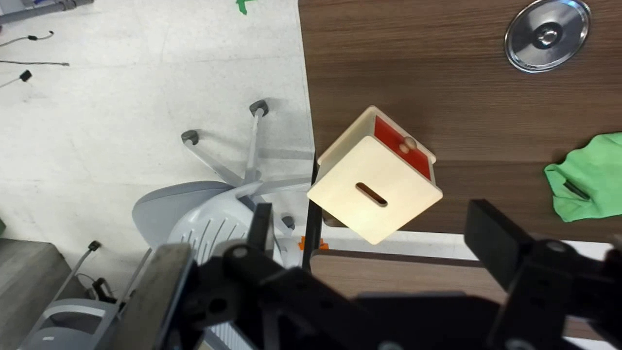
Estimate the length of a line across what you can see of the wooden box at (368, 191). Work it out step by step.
Real span ~ 18.6 cm
Edge pixels: (342, 223), (413, 138)
Span in the image = sqrt((413 - 342)**2 + (223 - 138)**2) = 111 px
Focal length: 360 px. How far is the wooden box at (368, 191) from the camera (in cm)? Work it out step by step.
Distance from the camera = focal length * real span / span in the image = 360 * 18.6 / 111 = 60.3 cm
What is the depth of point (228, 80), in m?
1.49
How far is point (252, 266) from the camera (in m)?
0.11
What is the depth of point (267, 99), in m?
1.50
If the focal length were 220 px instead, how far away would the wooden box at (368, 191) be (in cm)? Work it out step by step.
Distance from the camera = focal length * real span / span in the image = 220 * 18.6 / 111 = 36.9 cm
